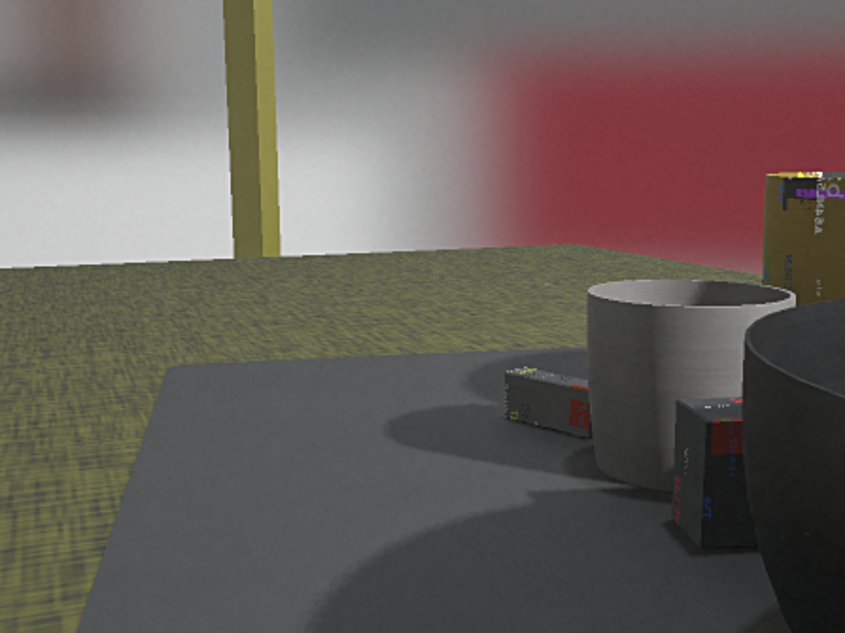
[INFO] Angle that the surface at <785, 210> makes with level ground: 90 deg
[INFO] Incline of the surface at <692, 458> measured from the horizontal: 90 deg
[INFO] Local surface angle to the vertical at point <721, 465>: 0 deg
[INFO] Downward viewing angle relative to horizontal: 9 deg
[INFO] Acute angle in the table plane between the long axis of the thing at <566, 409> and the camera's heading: 42 deg
